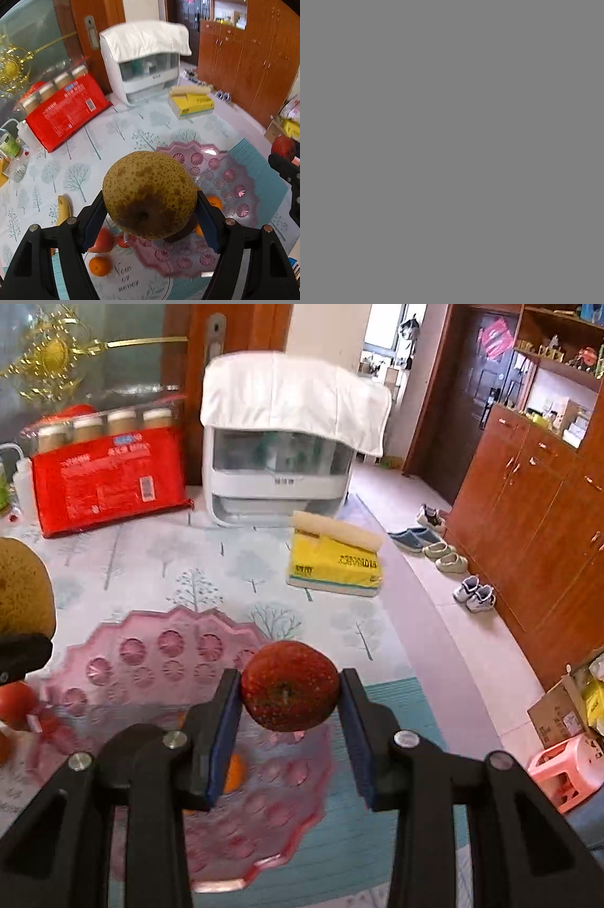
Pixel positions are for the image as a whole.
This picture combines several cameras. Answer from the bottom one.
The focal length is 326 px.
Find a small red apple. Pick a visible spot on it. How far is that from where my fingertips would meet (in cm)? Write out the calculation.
Where the fingertips would meet: pixel (292, 682), depth ≈ 12.9 cm
Small red apple: pixel (292, 685), depth ≈ 10.3 cm
Ahead = object depth − fingertip depth = 10.3 − 12.9 = -2.6 cm
Right of the fingertips ≈ 0.0 cm
Down from the fingertips ≈ -0.6 cm
Straight-line distance = √(ahead² + right² + down²) = √((-2.6)² + 0.0² + (-0.6)²) = 2.7 cm
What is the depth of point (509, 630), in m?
1.567
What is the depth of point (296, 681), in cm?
10.3
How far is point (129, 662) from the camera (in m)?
0.309
